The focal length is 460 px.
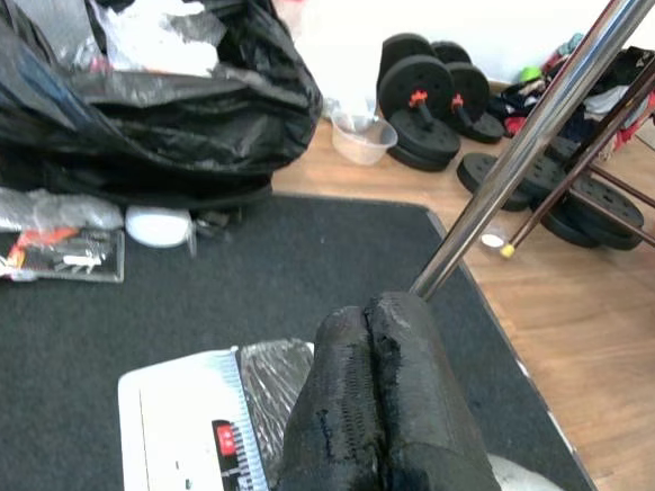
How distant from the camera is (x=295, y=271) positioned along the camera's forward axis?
751 mm

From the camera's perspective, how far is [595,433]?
2.383ft

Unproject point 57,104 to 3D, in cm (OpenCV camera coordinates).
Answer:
(-30.9, -16.3, 53.1)

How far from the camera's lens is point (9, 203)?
25.39 inches

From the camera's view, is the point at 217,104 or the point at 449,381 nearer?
the point at 449,381

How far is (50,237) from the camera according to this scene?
63.0 centimetres

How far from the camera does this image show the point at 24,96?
522 millimetres

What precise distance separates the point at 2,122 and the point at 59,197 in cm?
14.8

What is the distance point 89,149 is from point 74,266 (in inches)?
6.14

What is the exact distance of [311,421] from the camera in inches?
2.56

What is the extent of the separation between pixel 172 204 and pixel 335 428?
65.2 centimetres

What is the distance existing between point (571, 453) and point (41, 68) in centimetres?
87.6

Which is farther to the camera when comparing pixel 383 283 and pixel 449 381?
pixel 383 283

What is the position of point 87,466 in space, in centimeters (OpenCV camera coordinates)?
(-24.1, 22.2, 46.6)

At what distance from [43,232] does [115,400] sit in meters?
0.265

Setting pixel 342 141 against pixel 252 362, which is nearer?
pixel 252 362

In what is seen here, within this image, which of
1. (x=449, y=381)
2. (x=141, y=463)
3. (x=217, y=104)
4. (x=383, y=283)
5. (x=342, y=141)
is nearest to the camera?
(x=449, y=381)

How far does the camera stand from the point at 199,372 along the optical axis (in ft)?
1.841

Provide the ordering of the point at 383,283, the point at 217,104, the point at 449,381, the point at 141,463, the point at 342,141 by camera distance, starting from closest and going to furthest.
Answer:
the point at 449,381
the point at 141,463
the point at 217,104
the point at 383,283
the point at 342,141

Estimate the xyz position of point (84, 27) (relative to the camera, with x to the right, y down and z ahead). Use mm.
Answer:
(-382, -344, 727)

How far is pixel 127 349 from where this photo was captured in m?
0.569

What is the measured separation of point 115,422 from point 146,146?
0.350m

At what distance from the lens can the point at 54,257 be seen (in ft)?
2.013
